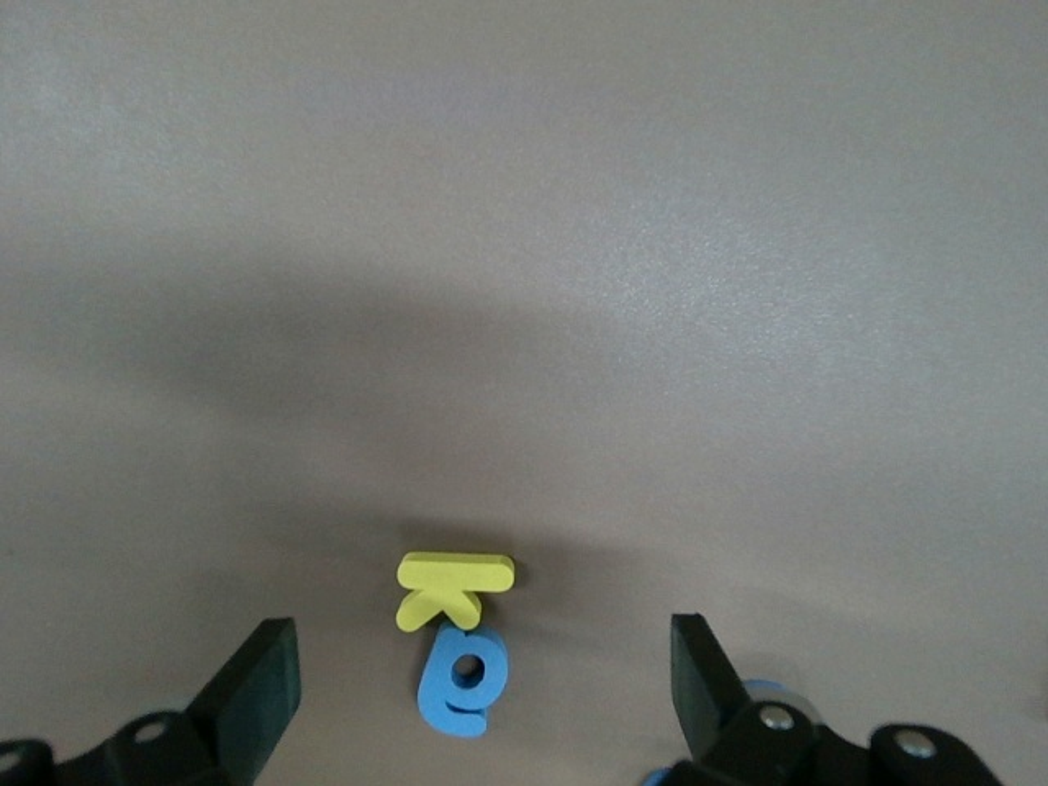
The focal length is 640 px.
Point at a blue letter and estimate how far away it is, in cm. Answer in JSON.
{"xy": [464, 690], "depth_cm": 18.8}
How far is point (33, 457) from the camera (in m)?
0.182
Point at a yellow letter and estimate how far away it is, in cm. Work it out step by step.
Pixel: (452, 587)
Endpoints: (455, 552), (455, 626)
Size in pixels = 626 - 552 = 74 px
True size ~ 2.1 cm
Distance from the camera = focal length * true size / size in pixels = 640 * 2.1 / 74 = 18.2 cm
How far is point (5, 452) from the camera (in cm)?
18.2
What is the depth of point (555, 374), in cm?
18.3
